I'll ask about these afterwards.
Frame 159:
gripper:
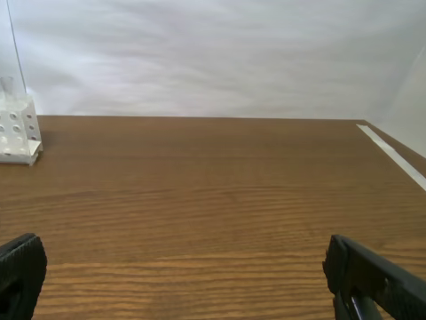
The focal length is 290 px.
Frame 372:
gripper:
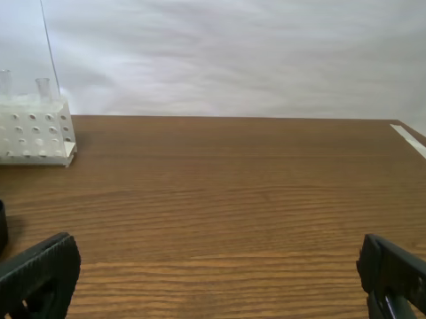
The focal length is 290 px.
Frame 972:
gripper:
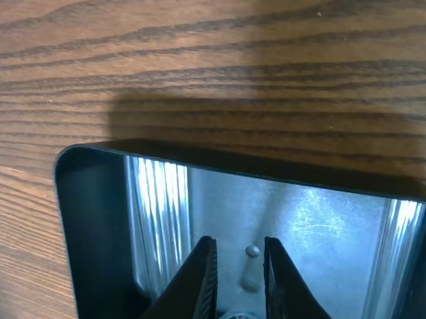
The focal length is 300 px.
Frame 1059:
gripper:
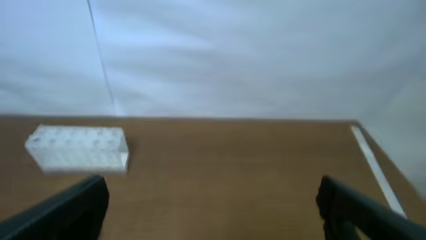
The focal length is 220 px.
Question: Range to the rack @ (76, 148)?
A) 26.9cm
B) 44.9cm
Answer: B

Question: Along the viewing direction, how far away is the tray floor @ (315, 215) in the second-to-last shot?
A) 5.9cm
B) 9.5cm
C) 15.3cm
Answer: C

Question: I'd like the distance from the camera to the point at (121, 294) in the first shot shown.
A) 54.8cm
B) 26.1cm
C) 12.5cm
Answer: B

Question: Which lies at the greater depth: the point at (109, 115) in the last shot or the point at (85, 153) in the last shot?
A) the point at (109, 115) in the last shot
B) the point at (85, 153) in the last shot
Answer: A

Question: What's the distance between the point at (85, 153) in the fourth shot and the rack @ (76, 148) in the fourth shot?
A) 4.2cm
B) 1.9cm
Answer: B

